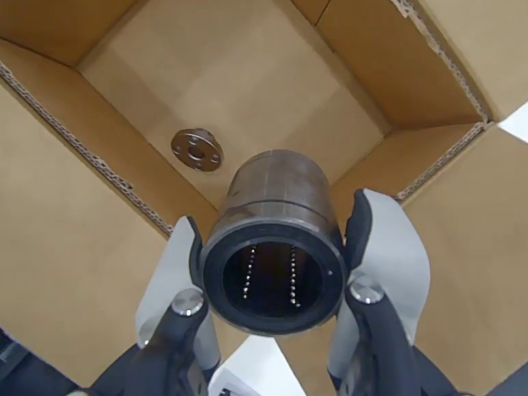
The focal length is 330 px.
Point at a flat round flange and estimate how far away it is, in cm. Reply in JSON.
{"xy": [196, 148], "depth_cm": 33.9}
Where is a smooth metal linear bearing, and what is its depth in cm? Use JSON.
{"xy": [272, 189], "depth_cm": 11.2}
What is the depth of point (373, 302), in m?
0.09
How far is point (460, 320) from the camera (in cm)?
19.8
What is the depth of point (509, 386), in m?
0.74
